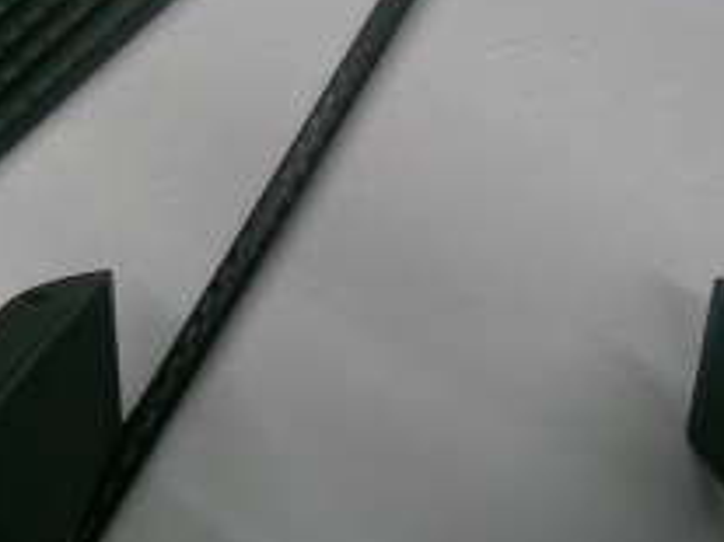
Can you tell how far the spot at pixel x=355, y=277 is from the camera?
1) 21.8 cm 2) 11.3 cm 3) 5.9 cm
2)
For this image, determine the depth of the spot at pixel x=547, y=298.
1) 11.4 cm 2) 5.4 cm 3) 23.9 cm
1)
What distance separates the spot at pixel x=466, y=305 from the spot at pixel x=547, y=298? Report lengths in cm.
1.2 cm
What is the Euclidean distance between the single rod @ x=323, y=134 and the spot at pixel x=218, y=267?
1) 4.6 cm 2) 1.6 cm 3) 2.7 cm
3)
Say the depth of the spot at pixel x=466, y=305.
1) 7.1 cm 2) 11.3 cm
2)
